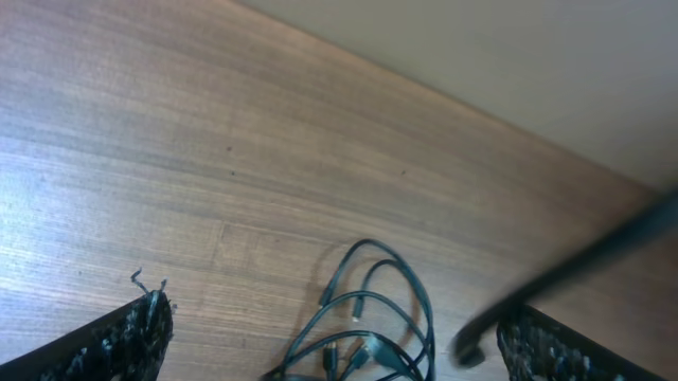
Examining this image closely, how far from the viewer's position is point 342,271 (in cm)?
40.2

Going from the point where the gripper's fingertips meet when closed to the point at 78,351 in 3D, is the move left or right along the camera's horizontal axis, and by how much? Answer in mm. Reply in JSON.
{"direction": "left", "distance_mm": 47}

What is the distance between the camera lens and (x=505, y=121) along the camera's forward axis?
0.591 meters

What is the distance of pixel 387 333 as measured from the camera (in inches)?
15.85

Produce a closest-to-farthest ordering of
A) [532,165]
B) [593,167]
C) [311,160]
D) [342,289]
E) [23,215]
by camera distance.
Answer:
[23,215] < [342,289] < [311,160] < [532,165] < [593,167]

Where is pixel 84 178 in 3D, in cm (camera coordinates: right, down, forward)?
(-24.2, -1.2, 32.3)

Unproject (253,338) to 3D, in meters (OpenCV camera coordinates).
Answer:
(-0.087, 0.148, 0.344)

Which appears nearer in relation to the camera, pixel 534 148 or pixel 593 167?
pixel 534 148

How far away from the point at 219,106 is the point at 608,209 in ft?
2.335

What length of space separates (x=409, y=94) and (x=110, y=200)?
0.408 meters

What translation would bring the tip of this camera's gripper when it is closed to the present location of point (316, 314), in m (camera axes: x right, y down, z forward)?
(-0.025, 0.102, 0.280)

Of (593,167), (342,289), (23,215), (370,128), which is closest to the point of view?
(23,215)

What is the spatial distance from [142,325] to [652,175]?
2.940 feet

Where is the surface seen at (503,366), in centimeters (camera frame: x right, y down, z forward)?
(22.0, 23.6, 45.6)

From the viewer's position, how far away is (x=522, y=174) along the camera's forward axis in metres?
0.577

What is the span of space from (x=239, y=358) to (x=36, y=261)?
197 millimetres

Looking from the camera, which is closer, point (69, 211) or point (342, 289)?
point (69, 211)

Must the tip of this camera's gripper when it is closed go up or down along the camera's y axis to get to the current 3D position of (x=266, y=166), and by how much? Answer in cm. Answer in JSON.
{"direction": "up", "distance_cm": 6.2}

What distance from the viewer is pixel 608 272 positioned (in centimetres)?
59.7

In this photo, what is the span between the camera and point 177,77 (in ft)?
1.262

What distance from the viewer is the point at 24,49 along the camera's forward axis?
0.332 meters

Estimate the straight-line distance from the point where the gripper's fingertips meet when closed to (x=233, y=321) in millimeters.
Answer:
284

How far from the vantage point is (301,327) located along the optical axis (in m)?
0.366

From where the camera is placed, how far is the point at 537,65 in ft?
1.527

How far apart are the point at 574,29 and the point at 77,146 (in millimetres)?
559

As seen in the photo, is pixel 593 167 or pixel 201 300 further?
pixel 593 167

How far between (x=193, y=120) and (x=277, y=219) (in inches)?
5.67
